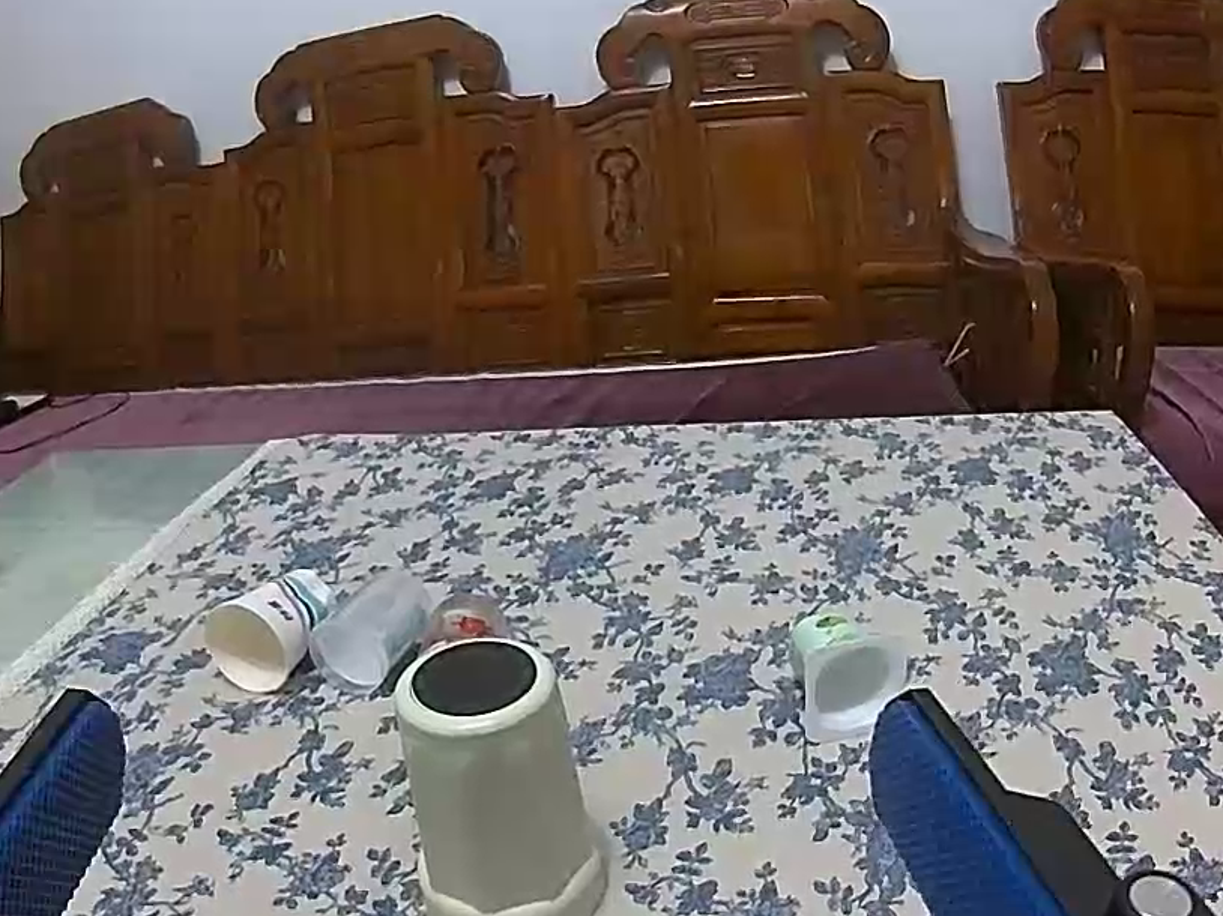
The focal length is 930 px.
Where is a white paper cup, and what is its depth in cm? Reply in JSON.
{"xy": [256, 635], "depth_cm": 61.8}
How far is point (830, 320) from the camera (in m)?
1.512
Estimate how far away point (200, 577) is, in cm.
80.1
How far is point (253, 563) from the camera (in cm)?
80.4
